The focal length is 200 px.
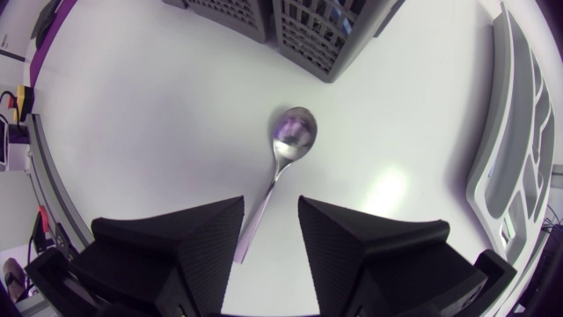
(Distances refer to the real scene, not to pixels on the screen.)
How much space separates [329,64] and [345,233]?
96 mm

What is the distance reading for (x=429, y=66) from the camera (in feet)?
0.441

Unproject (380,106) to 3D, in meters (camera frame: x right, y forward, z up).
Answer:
(0.084, 0.138, 0.033)

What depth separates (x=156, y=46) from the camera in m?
0.155

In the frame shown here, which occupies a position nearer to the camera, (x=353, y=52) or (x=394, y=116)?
(x=353, y=52)

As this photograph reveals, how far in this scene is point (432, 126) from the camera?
13.4cm

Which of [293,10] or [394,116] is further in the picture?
[394,116]

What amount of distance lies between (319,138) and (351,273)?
0.099 meters

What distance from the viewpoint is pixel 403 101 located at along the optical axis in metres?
0.137

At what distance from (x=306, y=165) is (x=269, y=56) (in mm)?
89

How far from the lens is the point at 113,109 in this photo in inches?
6.21

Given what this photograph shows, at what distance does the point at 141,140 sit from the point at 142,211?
6.7 cm

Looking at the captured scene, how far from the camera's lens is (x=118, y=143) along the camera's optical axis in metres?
0.156

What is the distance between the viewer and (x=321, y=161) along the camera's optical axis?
0.141 metres

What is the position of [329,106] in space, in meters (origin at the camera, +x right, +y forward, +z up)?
(0.041, 0.142, 0.031)

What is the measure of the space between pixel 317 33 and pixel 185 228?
108mm

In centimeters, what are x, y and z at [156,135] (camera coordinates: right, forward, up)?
(-10.2, 15.2, 1.1)

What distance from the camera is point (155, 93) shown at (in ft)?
0.502

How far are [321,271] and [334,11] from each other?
125 mm

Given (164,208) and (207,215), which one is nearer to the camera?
(207,215)

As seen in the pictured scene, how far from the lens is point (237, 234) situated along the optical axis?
126 millimetres

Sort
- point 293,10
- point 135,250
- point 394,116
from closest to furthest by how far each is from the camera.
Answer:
point 135,250 < point 293,10 < point 394,116

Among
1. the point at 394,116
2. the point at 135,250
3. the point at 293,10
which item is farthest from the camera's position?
the point at 394,116
